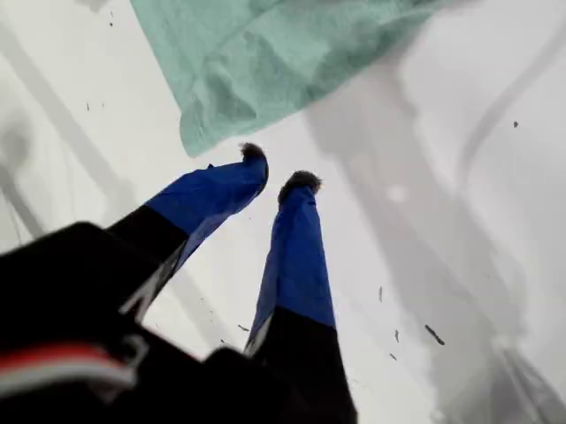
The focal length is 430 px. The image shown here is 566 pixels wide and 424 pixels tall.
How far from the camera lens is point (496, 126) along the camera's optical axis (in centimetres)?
23.8

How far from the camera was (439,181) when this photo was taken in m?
0.261

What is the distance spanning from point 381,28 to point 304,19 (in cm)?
4.9

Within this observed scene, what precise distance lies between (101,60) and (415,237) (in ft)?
0.953

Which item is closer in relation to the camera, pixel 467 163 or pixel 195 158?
pixel 467 163

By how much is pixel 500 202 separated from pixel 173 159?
9.62 inches

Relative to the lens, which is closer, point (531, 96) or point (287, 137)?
point (531, 96)

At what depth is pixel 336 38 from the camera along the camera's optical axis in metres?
0.260

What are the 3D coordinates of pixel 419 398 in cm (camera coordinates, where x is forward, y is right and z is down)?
(31.2, 9.9, 13.3)

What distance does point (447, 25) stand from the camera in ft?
0.770

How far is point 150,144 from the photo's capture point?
14.50 inches

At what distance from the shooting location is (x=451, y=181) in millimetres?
258

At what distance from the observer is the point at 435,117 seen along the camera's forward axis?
251 mm

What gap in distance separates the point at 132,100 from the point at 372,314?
0.258 m

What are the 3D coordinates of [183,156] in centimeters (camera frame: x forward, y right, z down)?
(35.5, -7.9, -4.6)

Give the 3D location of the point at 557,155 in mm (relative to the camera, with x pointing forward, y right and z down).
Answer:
(227, 144, -30)

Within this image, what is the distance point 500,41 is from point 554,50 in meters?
0.025

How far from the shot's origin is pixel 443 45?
23.9 centimetres

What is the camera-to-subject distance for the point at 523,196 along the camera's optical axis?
242mm

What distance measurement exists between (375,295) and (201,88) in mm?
197
